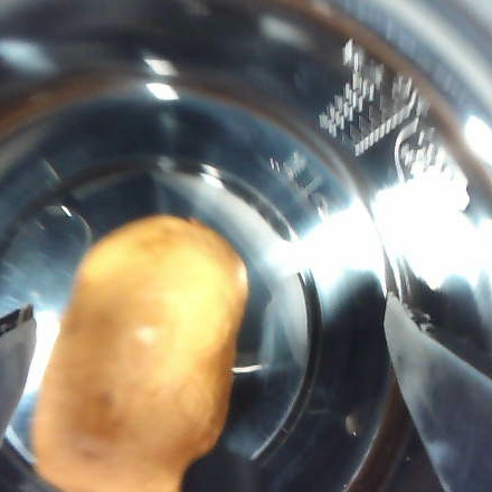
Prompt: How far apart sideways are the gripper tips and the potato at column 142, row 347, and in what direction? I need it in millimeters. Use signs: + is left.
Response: 20

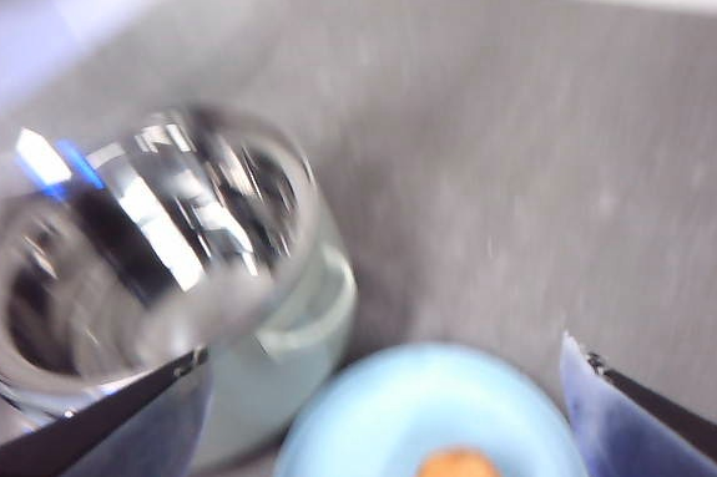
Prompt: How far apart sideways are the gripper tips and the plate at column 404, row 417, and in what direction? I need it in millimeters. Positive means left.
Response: -11

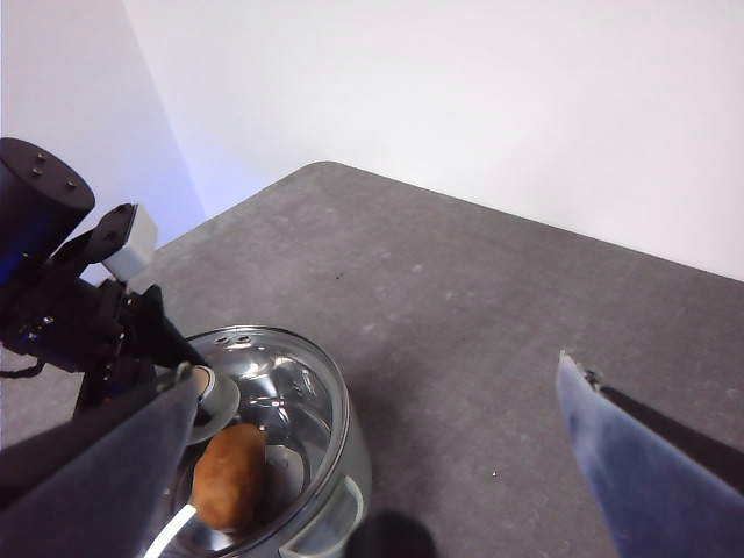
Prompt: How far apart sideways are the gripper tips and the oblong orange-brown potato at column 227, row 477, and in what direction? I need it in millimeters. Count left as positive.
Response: 129

